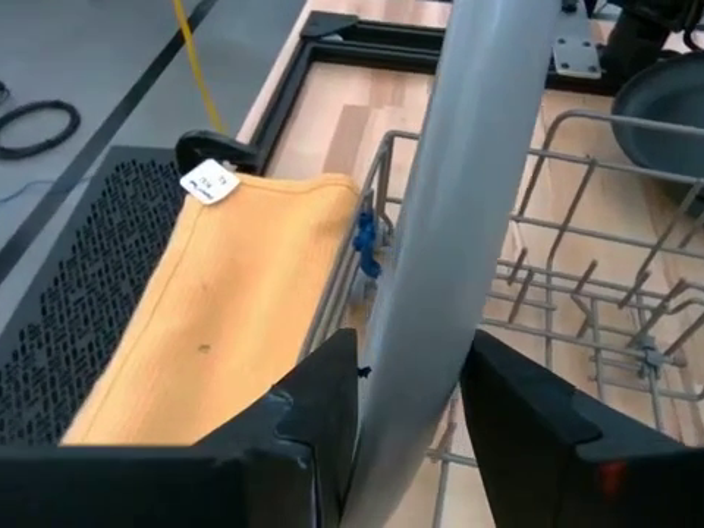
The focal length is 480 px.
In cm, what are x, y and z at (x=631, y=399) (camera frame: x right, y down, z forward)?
(19.1, 9.3, 31.4)

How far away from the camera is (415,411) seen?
0.082 metres

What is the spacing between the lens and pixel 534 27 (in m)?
0.070

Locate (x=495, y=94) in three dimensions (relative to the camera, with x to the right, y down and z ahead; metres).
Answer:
(0.022, -0.026, 0.071)

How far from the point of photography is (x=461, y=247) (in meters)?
0.076

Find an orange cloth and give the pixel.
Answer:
(216, 316)

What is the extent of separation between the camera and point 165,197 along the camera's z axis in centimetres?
70.5

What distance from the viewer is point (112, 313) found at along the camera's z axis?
59.6cm

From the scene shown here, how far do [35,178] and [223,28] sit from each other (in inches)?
42.05

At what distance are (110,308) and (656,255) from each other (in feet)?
1.970

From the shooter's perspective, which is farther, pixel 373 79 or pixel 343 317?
pixel 373 79

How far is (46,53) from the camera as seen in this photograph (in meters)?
1.944

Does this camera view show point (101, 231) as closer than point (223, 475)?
No

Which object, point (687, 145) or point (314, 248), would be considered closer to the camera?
point (314, 248)

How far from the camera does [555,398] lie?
6.9 cm

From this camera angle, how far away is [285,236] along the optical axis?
0.369 meters

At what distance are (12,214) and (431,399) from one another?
5.508 ft

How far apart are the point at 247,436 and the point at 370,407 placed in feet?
0.094
